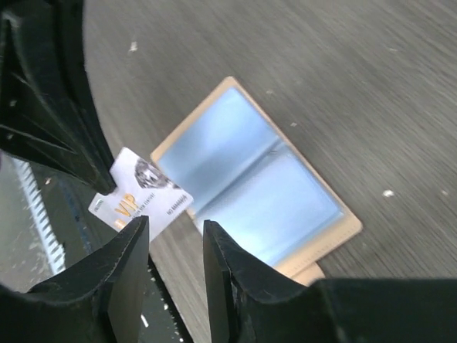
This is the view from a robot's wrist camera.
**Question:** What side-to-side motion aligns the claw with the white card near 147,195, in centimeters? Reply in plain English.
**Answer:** With respect to the gripper tips, the lateral displacement of the white card near 147,195 is 1.9 centimeters to the left.

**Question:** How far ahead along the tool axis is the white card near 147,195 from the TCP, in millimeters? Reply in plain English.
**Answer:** The white card near 147,195 lies ahead of the gripper tips, along the gripper axis, by 55 millimeters.

